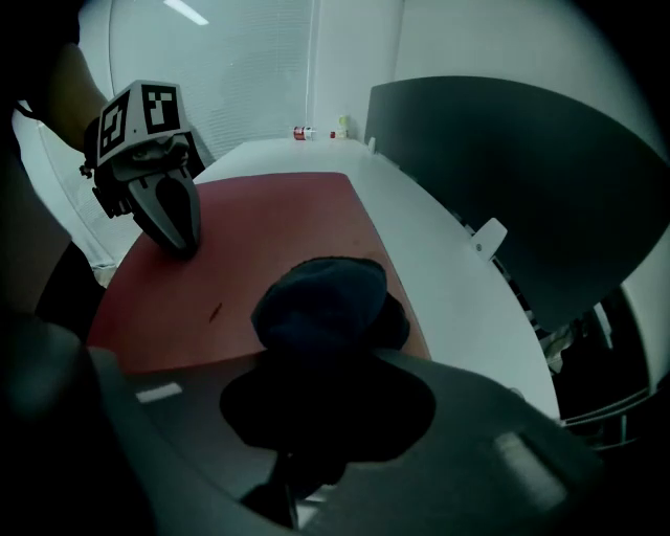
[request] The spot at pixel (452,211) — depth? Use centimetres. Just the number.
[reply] 25.6
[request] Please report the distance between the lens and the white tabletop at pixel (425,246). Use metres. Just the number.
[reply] 0.200
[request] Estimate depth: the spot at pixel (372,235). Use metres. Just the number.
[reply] 0.202
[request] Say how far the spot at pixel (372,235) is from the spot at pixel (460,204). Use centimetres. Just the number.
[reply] 19.2
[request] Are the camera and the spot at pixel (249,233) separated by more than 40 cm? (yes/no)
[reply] no
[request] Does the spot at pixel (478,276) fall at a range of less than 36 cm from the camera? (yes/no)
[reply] yes
